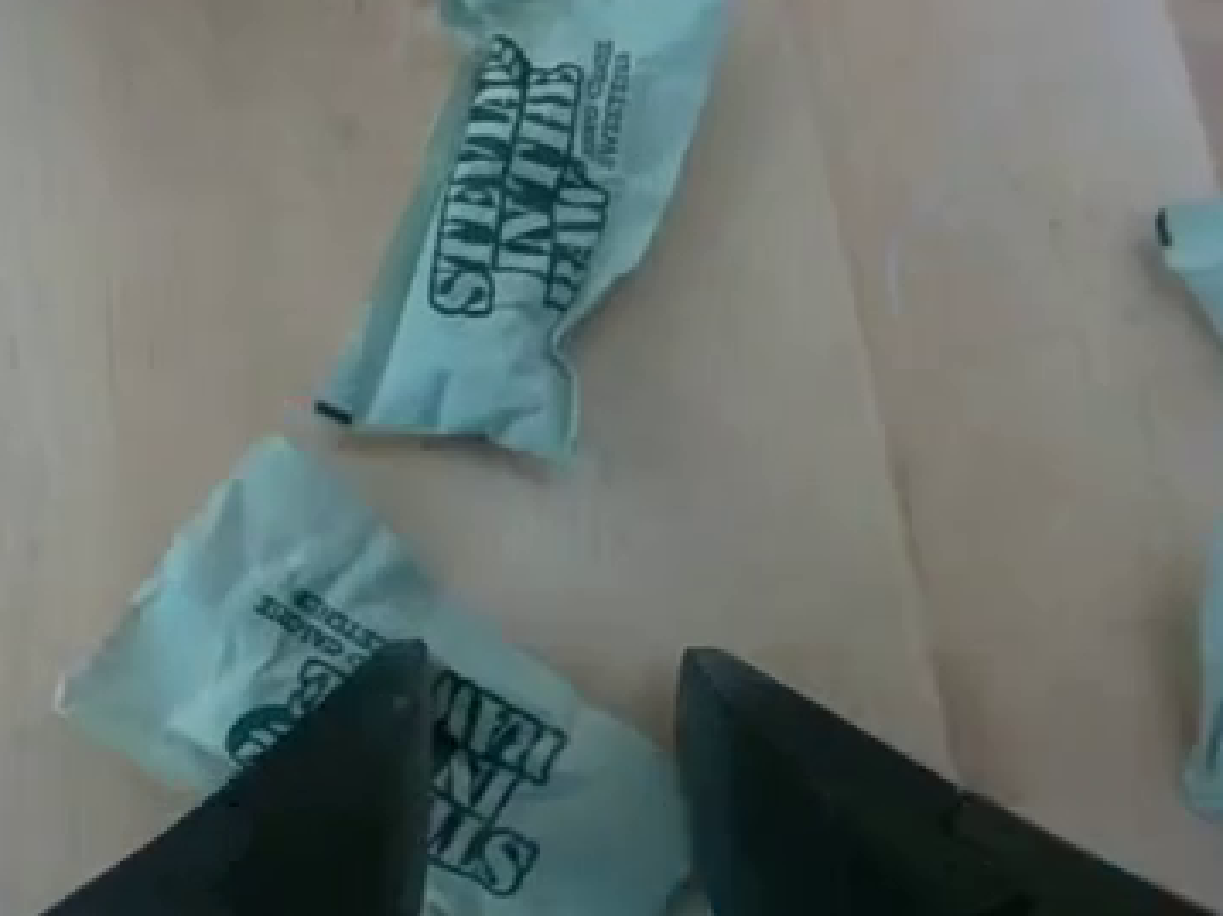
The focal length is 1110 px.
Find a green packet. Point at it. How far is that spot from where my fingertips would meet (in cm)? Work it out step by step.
Where the fingertips would meet: at (559, 703), depth ≈ 11.0 cm
Green packet: at (565, 128), depth ≈ 11.6 cm
Ahead = object depth - fingertip depth = 11.6 - 11.0 = 0.6 cm
Right of the fingertips ≈ 0.1 cm
Down from the fingertips ≈ -5.9 cm
Total distance = √(ahead² + right² + down²) = √(0.6² + 0.1² + (-5.9)²) = 5.9 cm
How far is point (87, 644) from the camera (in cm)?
11.1
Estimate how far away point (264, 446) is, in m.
0.11
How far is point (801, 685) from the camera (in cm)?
11.4
